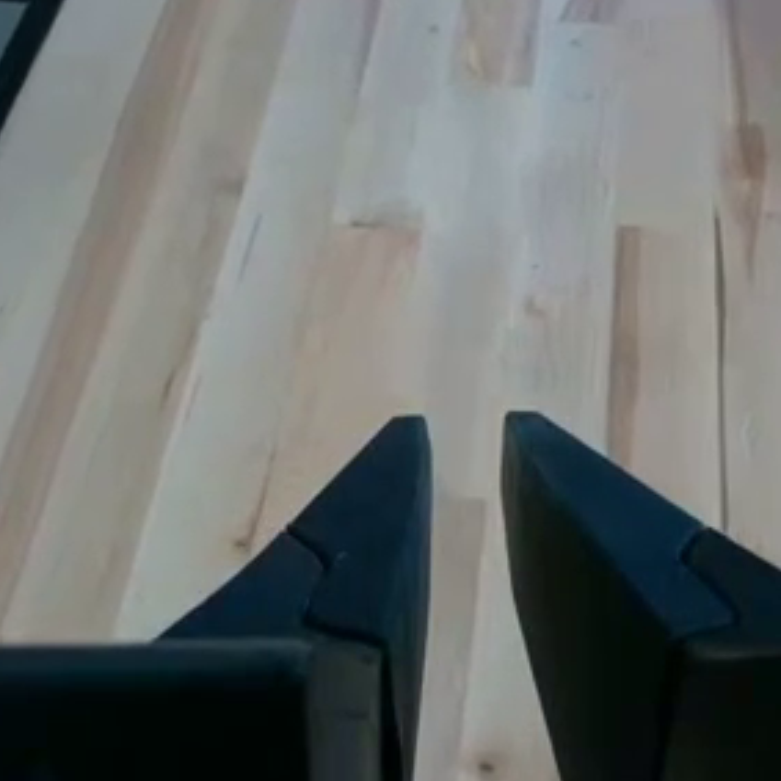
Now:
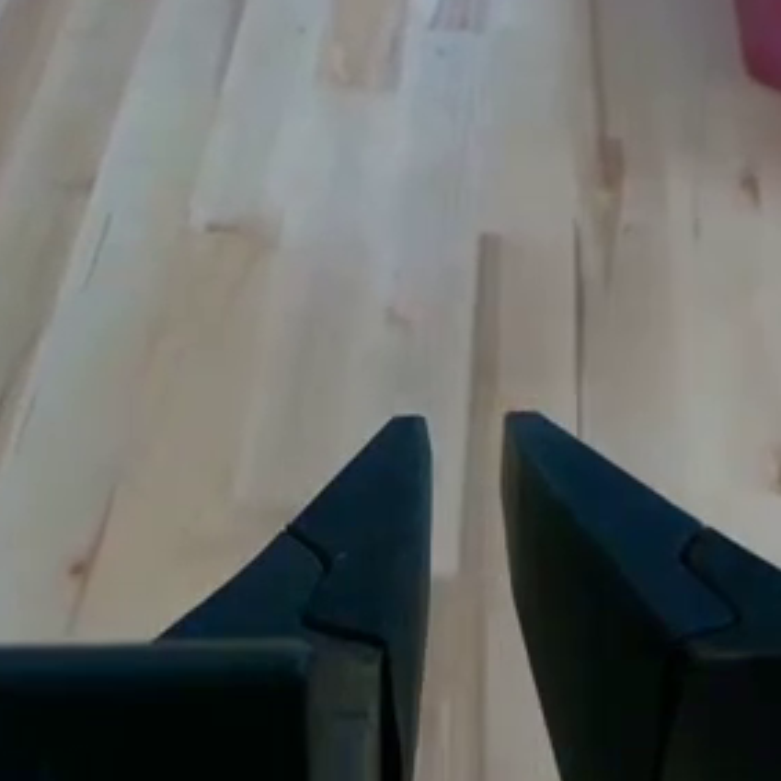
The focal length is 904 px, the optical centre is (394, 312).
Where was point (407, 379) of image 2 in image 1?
[545, 369]
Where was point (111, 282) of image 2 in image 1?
[262, 277]
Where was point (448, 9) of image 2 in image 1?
[581, 0]
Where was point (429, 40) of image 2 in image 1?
[562, 31]
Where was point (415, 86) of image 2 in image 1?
[549, 79]
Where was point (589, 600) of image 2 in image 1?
on the gripper
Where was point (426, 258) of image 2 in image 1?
[563, 249]
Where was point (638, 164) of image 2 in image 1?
out of view
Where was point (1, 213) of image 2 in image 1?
[160, 214]
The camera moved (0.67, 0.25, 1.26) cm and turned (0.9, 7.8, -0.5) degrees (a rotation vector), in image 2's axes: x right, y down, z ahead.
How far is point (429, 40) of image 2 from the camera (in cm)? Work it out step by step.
In image 1: (562, 31)
Lens distortion: small
Without the rotation = (562, 31) rotated by (-0.9, -7.8, 0.5) degrees = (439, 52)
Parallax in y = 52 - 40 = 12 px
Pixels from centre = 52 - 312 = -260 px
Depth = (focal length * move down - pixels from centre * move ahead) / parallax = (904 * 0.25 - (-260) * 1.26) / 12 = (226 - (-327.6)) / 12 = 553.6 / 12 = 46.1 cm
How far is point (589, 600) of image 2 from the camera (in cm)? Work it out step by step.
In image 1: it moves with the camera, so can't triangulate
Depth: about 7.4 cm
